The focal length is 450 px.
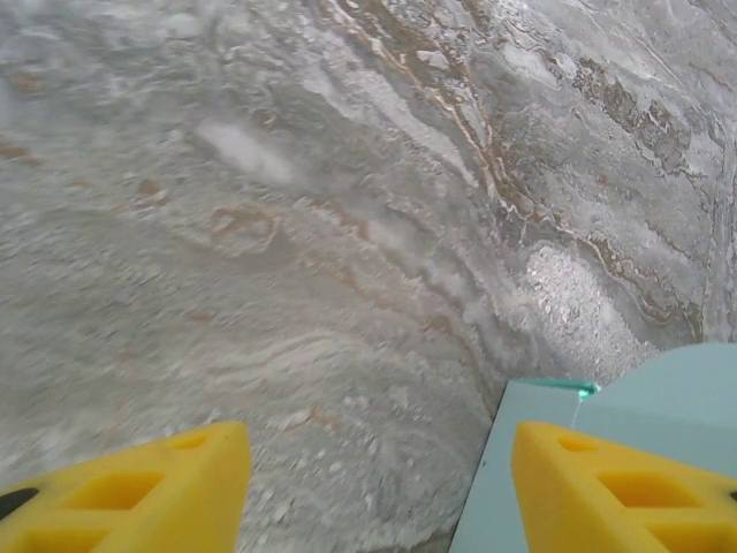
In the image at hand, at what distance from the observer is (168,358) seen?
0.13 meters

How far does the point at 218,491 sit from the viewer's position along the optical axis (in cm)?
7.8

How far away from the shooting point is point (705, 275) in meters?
0.30

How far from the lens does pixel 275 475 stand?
0.482 ft

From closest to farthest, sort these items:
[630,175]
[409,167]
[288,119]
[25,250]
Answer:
[25,250] < [288,119] < [409,167] < [630,175]

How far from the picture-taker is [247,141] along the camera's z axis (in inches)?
5.97

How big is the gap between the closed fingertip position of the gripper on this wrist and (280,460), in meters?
0.07

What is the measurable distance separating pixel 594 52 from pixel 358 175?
18.3 centimetres

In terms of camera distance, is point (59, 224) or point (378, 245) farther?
point (378, 245)

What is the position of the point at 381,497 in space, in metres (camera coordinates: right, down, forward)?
(0.003, 0.081, 0.166)

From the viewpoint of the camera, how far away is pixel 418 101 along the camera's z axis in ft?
0.62

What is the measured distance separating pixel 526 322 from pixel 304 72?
0.473 feet

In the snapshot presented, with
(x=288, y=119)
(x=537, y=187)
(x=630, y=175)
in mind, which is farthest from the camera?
(x=630, y=175)

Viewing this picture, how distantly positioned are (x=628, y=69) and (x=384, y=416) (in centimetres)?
25.8

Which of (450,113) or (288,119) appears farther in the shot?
(450,113)

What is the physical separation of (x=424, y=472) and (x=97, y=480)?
13.2 cm

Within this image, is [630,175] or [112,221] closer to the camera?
[112,221]

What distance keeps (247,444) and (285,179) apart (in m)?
0.09

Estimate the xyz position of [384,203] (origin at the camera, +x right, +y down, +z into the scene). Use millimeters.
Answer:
(4, -29, 177)

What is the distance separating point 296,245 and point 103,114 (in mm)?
69

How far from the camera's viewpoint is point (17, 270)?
0.12m

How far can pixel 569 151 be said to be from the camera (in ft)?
0.78

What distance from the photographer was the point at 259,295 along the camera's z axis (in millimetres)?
150

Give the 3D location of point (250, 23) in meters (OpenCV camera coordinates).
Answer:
(-0.043, -0.088, 0.156)

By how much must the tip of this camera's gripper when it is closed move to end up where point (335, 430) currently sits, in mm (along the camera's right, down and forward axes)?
(-15, 19, 66)

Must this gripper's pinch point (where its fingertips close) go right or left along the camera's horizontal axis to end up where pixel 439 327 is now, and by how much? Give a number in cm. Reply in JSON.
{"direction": "right", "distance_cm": 2.5}

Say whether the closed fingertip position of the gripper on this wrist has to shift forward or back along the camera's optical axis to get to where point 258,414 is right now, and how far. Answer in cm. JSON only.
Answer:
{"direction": "forward", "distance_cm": 5.3}
